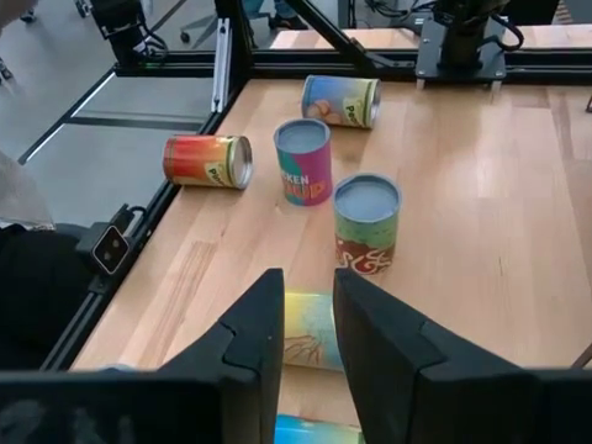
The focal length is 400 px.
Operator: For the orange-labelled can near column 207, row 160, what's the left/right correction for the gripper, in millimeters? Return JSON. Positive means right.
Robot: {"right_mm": -92}
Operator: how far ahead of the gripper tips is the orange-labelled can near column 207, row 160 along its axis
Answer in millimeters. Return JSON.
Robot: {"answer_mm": 396}
